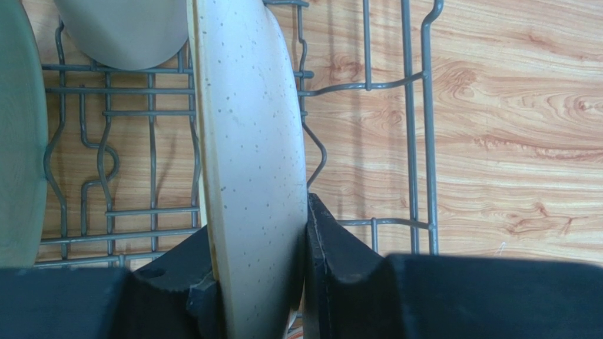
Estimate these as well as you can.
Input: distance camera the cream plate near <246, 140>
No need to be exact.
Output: The camera depth at the cream plate near <246, 140> is 8 cm.
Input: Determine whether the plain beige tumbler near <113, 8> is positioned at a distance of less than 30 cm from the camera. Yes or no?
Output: yes
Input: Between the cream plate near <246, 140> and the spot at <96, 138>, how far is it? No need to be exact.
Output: The distance of the spot at <96, 138> from the cream plate near <246, 140> is about 22 cm.
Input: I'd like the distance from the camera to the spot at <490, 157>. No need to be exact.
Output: From the viewpoint of this photo, the spot at <490, 157> is 38 cm away.
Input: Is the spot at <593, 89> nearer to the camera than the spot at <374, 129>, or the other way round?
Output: The nearer to the camera, of the spot at <374, 129> and the spot at <593, 89>, is the spot at <374, 129>.
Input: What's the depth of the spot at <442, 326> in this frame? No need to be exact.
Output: The depth of the spot at <442, 326> is 3 cm.
